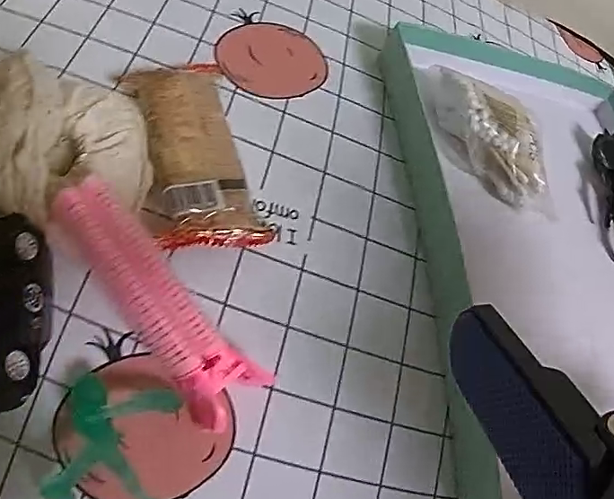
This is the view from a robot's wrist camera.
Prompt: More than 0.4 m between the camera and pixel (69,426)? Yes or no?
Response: No

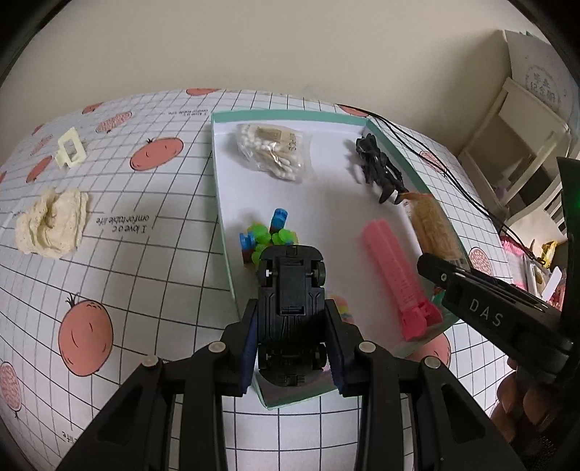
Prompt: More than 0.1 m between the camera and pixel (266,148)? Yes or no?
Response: Yes

